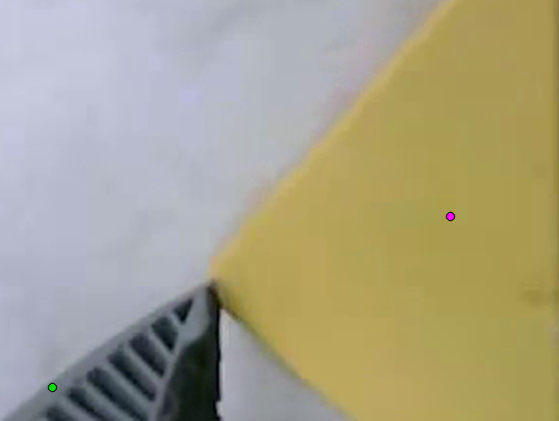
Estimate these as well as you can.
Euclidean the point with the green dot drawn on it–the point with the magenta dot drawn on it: 54 millimetres
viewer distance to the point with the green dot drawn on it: 102 millimetres
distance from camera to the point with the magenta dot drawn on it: 114 millimetres
